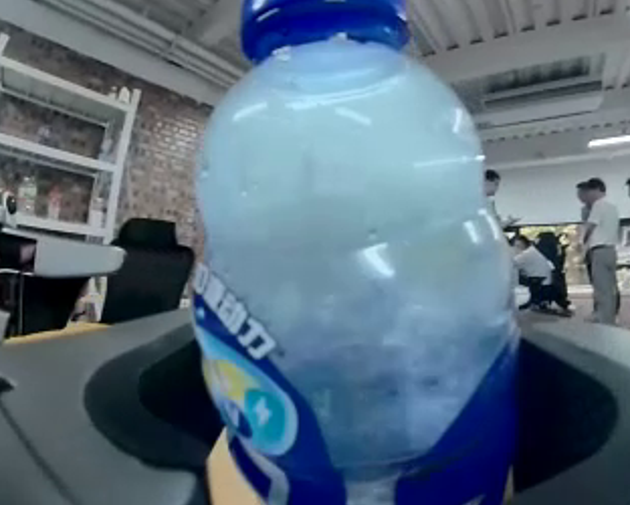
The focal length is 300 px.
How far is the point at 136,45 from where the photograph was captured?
7.233ft

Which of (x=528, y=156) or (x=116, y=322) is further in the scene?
(x=528, y=156)

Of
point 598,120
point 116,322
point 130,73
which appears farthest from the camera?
point 598,120

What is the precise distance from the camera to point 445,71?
2.356m

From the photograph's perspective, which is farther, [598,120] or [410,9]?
[598,120]

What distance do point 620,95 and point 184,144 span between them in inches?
202.86

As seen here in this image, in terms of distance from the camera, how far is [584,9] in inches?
52.31

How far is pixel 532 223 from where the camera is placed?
407.5 centimetres

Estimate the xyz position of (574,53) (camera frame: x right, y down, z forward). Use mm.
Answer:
(2153, -1531, 1602)

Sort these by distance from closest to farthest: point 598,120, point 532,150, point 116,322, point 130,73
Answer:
point 116,322
point 130,73
point 598,120
point 532,150

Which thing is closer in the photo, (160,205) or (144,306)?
(144,306)

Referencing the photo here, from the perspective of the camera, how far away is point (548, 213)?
3878mm

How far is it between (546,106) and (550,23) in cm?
107.4

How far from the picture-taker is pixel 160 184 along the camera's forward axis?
2642 millimetres

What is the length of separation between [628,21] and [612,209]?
1.825 metres

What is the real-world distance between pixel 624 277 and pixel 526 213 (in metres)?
2.141

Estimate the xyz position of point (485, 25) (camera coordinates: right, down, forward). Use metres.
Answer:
(1.426, -1.864, 1.835)

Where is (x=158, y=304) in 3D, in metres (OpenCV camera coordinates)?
(-0.832, 0.300, 1.646)

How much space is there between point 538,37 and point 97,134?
383.9 centimetres

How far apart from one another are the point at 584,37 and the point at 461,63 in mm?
1149

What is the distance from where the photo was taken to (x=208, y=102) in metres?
2.847

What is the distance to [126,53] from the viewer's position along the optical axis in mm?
2168

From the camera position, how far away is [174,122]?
2.648m
